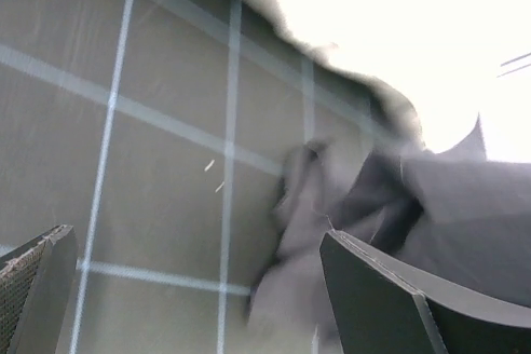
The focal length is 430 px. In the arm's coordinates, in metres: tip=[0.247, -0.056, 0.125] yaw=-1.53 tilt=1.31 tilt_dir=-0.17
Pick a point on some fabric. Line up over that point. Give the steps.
Fabric: at (464, 216)
Where the gripper would land: (68, 277)
Error right in the image ≈ 0.123 m
Error up in the image ≈ 0.020 m
Image right, in the arm's axes = (cos(yaw), sin(yaw)) = (cos(-1.53), sin(-1.53)) = (0.041, -0.999)
Image up, in the arm's axes = (-sin(yaw), cos(yaw)) = (0.999, 0.041)
Move = error right × image right + error up × image up = 0.123 × (0.041, -0.999) + 0.020 × (0.999, 0.041) = (0.025, -0.122) m
New position = tip + move = (0.247, -0.056) + (0.025, -0.122) = (0.272, -0.178) m
Distance to move = √(0.025² + (-0.122)²) = 0.125 m
Already lined up (within 0.02 m)? 0.125 ≥ 0.02, so no
